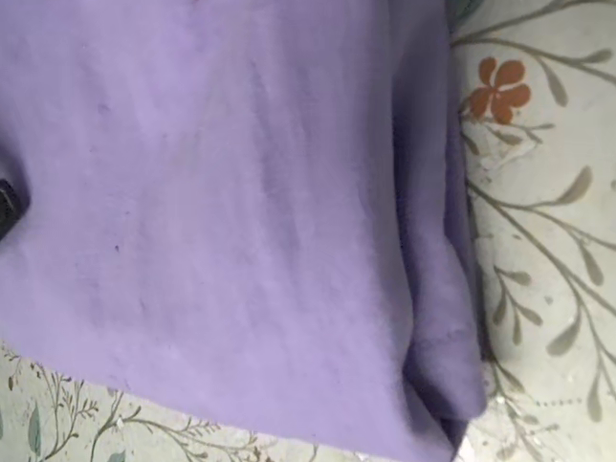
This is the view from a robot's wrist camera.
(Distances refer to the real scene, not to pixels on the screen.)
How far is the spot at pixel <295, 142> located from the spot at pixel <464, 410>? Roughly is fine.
Roughly 7 centimetres.
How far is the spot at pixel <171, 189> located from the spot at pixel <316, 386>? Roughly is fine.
Roughly 7 centimetres.
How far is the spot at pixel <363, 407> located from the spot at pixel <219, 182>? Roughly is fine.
Roughly 7 centimetres.
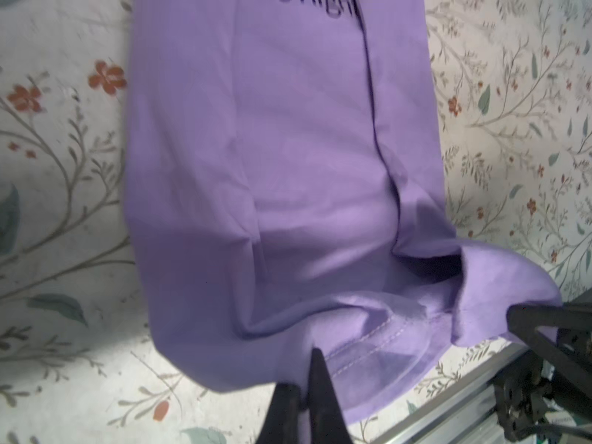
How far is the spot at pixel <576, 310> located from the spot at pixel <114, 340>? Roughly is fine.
Roughly 26 centimetres.
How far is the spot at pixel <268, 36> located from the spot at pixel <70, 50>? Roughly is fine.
Roughly 11 centimetres.
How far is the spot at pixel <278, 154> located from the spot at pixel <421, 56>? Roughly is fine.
Roughly 16 centimetres.
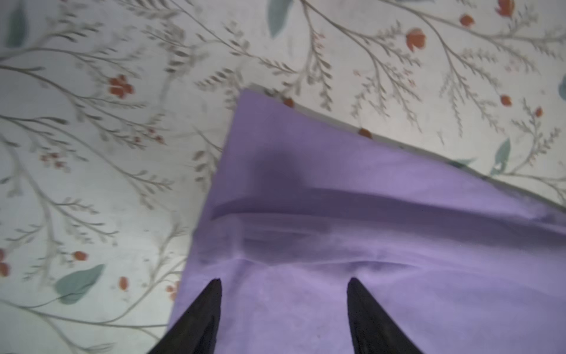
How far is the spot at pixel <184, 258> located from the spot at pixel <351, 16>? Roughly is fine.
Roughly 19 centimetres.
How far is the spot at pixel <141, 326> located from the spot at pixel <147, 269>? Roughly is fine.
Roughly 3 centimetres.
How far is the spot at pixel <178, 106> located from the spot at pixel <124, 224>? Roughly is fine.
Roughly 8 centimetres.
